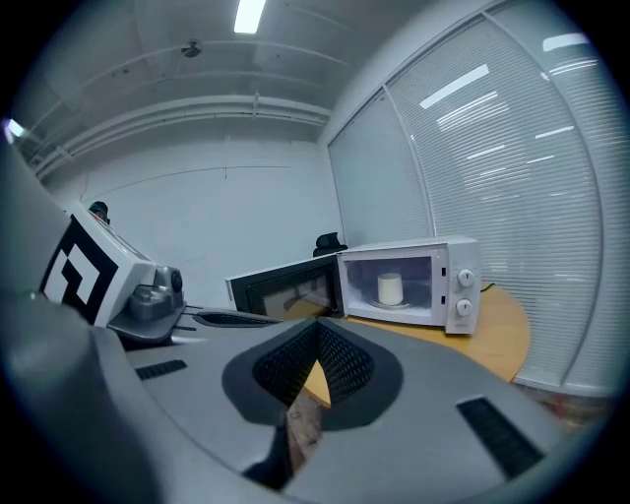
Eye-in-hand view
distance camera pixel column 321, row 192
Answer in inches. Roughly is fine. 86 inches
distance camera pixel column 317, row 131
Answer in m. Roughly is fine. 2.08 metres
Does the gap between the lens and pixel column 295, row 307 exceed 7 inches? yes
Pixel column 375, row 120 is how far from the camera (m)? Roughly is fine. 1.13 metres
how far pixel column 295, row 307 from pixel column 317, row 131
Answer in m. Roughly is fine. 2.68 metres
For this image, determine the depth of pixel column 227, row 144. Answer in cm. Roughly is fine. 169 centimetres
